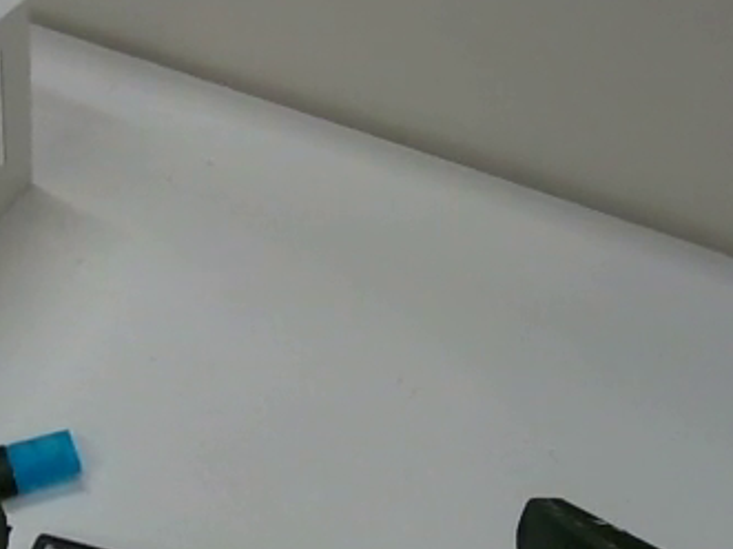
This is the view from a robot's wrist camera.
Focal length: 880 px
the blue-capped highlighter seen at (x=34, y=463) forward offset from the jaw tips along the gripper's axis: 6.6 inches
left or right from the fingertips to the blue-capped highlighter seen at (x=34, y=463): left
